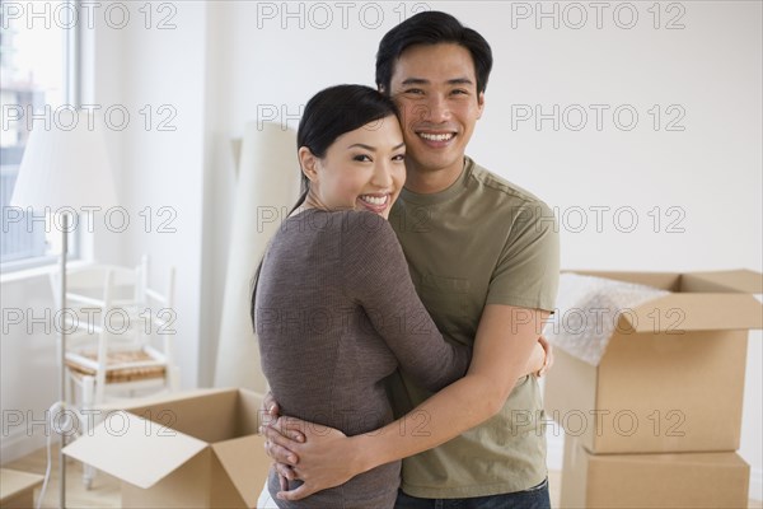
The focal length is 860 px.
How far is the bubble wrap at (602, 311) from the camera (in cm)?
259.4
